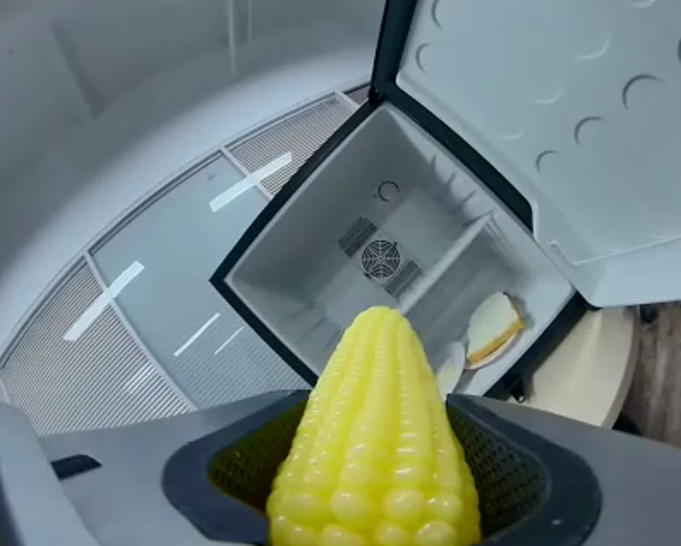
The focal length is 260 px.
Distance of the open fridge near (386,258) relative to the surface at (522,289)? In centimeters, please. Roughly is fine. 29 centimeters
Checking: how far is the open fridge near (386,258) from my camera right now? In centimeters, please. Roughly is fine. 56 centimeters
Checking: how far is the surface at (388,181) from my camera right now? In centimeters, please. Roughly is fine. 55 centimeters
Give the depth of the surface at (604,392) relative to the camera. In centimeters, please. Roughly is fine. 20 centimeters
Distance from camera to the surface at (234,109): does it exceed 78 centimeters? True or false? true
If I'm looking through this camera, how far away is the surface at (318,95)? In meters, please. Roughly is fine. 2.02 meters
